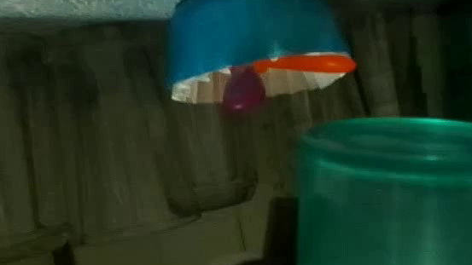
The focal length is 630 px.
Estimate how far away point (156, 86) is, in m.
0.437
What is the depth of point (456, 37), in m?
0.557
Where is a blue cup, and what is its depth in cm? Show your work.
Location: (258, 28)
Opposite edges: (167, 65), (335, 18)
Span in pixels = √((335 - 167)² + (65 - 18)²) = 174 px
True span ≈ 10.3 cm
Distance = focal length × true span / span in pixels = 630 × 10.3 / 174 = 37.3 cm
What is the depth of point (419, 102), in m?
0.563
